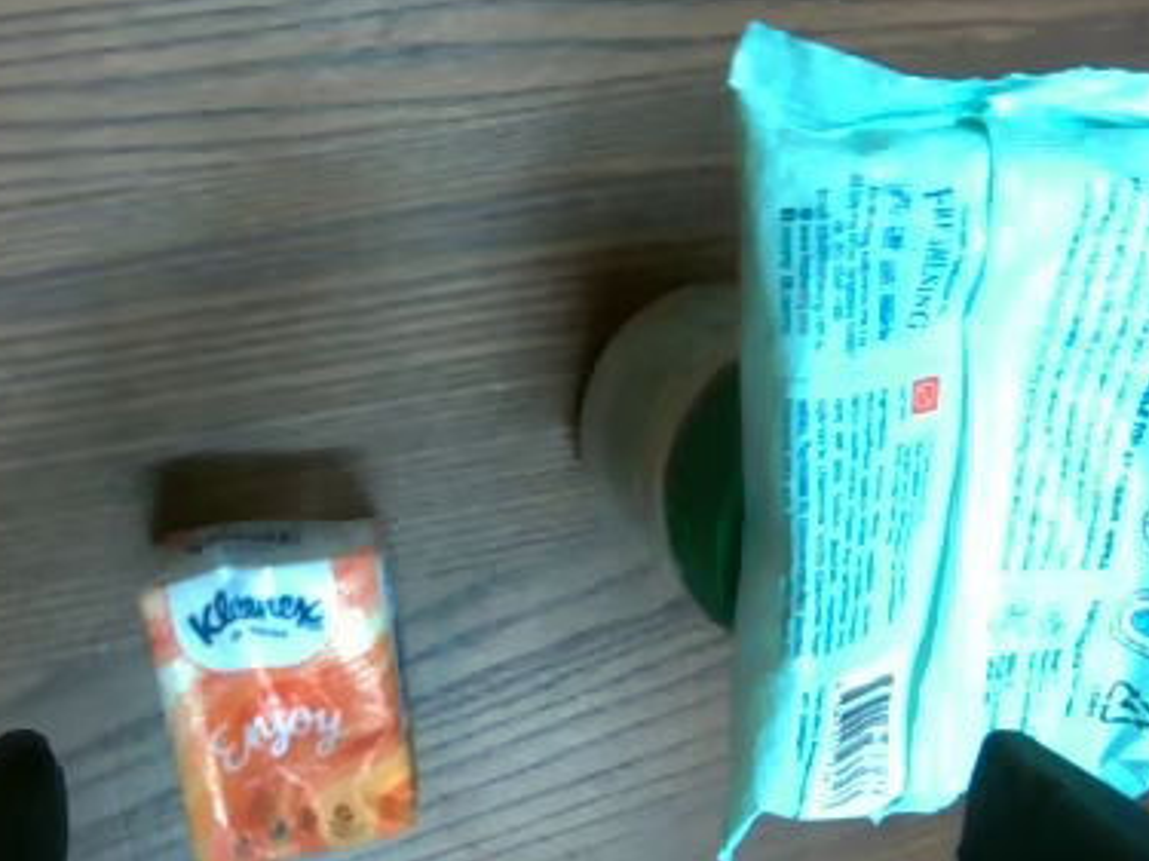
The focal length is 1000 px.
If the gripper ignored the item closer to the image's bottom edge, which of the orange pack at 283,706 or the teal pack at 988,451 would it pick? Format: JSON
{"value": "the teal pack"}
Viewed from the camera, which direction does the barcode move if it trades places with the orange pack at 283,706: right or left? Format: JSON
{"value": "left"}
For a viewer looking at a mirror reflection of this photo, which item sits on the right-hand side, the orange pack at 283,706 or the barcode? Format: JSON
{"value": "the orange pack"}
After a quarter turn clockwise of the image, which of the teal pack at 988,451 or the barcode lies closer to the right edge? Format: JSON
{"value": "the teal pack"}
Dragging both straight at the camera, does the barcode reach it after the orange pack at 283,706? Format: JSON
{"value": "no"}
First claim: the barcode is closer to the camera than the orange pack at 283,706. Second claim: the orange pack at 283,706 is closer to the camera than the barcode. Which should be rejected, the second claim or the first claim? Format: JSON
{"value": "the second claim"}
